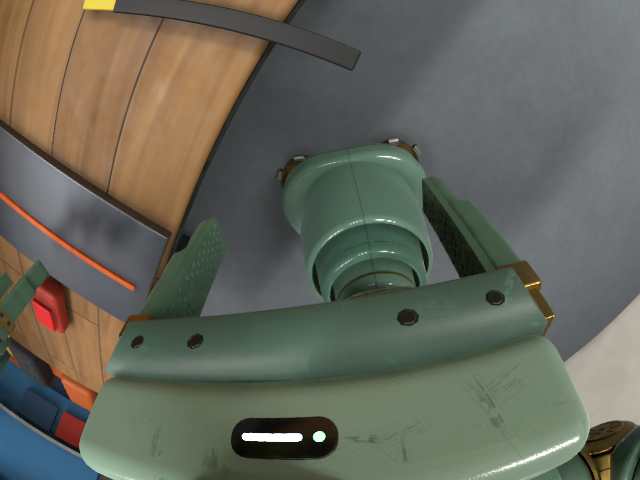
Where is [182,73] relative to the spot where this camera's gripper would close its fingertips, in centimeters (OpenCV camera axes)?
(-11.9, -13.1, 5.4)

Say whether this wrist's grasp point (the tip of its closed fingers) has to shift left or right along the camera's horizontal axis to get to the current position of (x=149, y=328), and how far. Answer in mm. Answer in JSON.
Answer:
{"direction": "left", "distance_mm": 48}

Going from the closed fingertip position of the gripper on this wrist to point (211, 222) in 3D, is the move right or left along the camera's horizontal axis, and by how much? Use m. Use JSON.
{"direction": "left", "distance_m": 0.057}

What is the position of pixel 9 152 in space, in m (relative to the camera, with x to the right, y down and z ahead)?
(-0.404, -0.114, 0.210)

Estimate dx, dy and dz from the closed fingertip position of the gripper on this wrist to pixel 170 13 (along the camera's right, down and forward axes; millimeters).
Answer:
(-118, -166, 8)

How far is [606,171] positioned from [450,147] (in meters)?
1.07

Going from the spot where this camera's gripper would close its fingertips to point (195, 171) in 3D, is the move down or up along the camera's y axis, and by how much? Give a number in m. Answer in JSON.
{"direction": "up", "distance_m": 0.053}

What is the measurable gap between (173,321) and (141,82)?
9.76 inches

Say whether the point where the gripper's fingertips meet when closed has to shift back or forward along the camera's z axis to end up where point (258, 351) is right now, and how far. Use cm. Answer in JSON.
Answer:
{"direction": "back", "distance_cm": 9.3}

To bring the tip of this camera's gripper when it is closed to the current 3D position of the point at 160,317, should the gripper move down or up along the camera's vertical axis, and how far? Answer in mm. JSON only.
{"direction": "down", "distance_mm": 43}

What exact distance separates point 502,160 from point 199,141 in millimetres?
1227

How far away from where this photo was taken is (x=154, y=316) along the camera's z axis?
93mm

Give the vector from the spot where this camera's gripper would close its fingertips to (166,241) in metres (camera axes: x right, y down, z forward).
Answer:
(-0.169, 0.016, 0.140)

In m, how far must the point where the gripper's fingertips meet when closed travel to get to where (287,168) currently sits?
0.85

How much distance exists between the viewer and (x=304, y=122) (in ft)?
3.24

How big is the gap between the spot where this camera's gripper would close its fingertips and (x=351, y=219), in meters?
0.47

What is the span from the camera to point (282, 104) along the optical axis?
94.9 centimetres

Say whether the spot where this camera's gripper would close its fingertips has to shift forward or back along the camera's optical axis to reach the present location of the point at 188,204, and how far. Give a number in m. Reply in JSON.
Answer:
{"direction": "forward", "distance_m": 0.136}

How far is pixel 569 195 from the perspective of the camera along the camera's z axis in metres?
1.12

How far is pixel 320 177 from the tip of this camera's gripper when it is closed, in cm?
69.4
